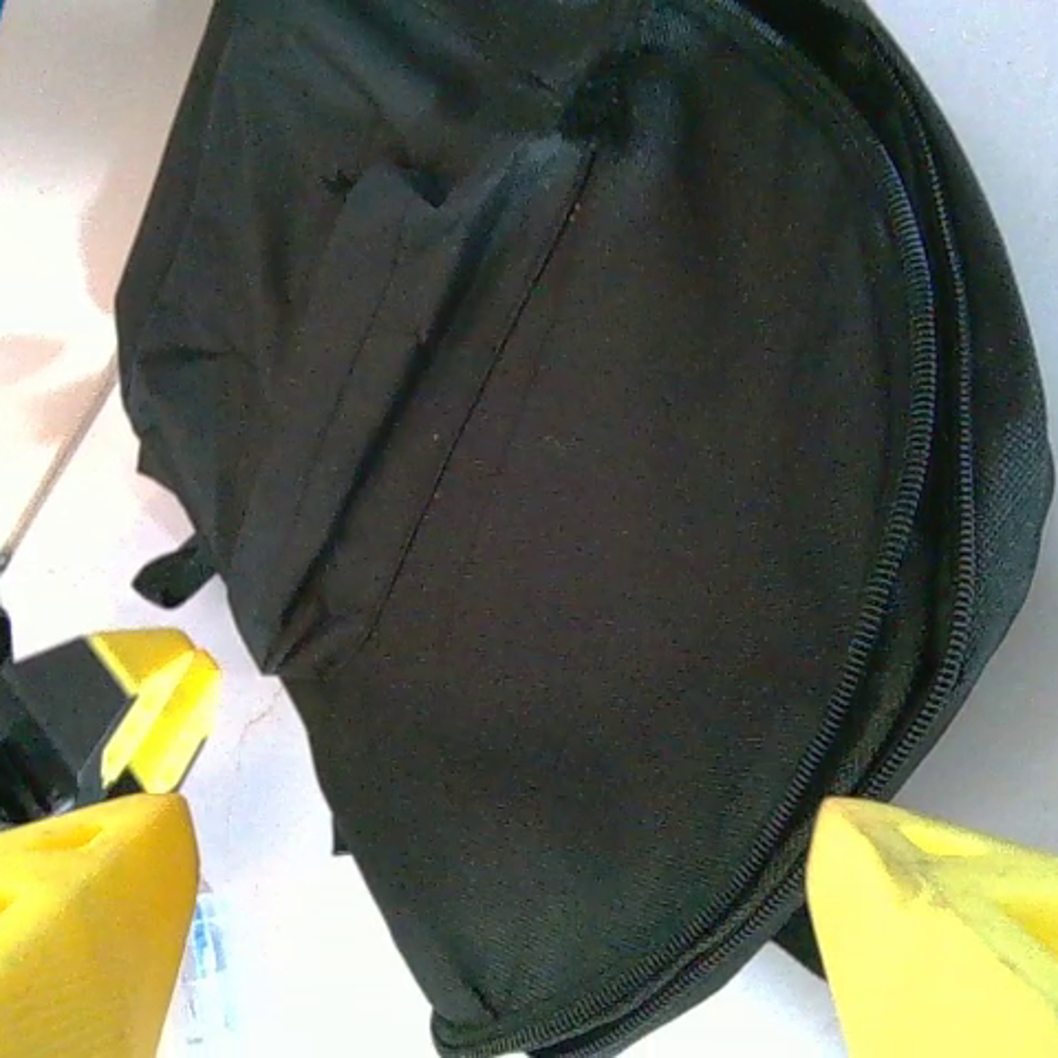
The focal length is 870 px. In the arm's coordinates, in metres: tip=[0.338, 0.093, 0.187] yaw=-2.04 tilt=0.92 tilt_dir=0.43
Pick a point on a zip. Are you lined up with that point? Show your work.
Zip: at (600, 1023)
Where the gripper would land if lowered straight down: (884, 728)
Offset right in the image ≈ -0.062 m
Offset up in the image ≈ -0.075 m
Image right, in the arm's axes = (cos(yaw), sin(yaw)) = (cos(-2.04), sin(-2.04)) = (-0.452, -0.892)
Image up, in the arm's axes = (-sin(yaw), cos(yaw)) = (0.892, -0.452)
Move = offset right · image right + offset up · image up = -0.062 · (-0.452, -0.892) + (-0.075) · (0.892, -0.452) = (-0.039, 0.089) m
Goal = tip + move = (0.338, 0.093) + (-0.039, 0.089) = (0.299, 0.182) m
Length of the move = √((-0.039)² + 0.089²) = 0.097 m
Lined up (within 0.02 m)? 0.097 ≥ 0.02, so no
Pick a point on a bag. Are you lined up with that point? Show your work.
Bag: at (576, 358)
Where the gripper would land if lowered straight down: (884, 728)
Offset right in the image ≈ -0.096 m
Offset up in the image ≈ 0.092 m
Image right, in the arm's axes = (cos(yaw), sin(yaw)) = (cos(-2.04), sin(-2.04)) = (-0.452, -0.892)
Image up, in the arm's axes = (-sin(yaw), cos(yaw)) = (0.892, -0.452)
Move = offset right · image right + offset up · image up = -0.096 · (-0.452, -0.892) + 0.092 · (0.892, -0.452) = (0.125, 0.044) m
Goal = tip + move = (0.338, 0.093) + (0.125, 0.044) = (0.463, 0.137) m
Length of the move = √(0.125² + 0.044²) = 0.133 m
Lined up (within 0.02 m)? 0.133 ≥ 0.02, so no
